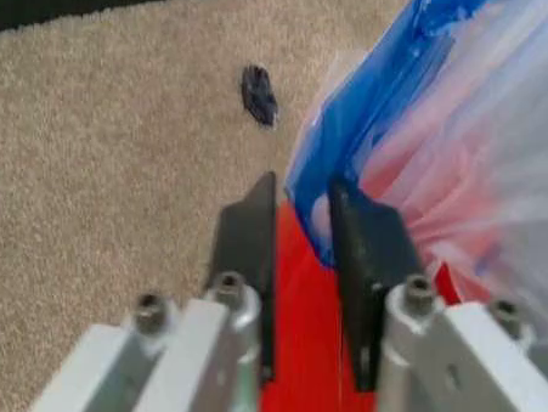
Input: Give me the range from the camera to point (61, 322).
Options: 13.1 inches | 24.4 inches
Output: 13.1 inches
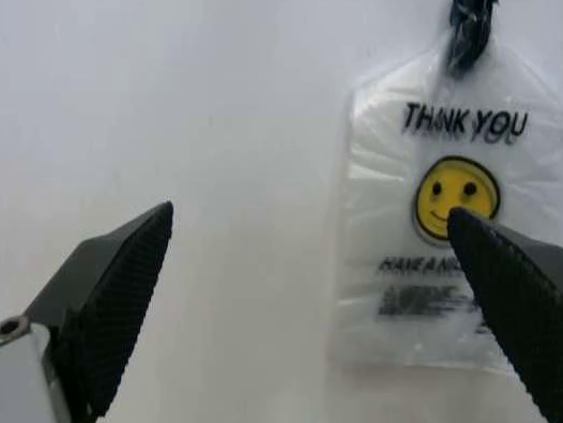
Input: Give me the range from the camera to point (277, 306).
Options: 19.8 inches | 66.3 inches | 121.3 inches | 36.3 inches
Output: 19.8 inches
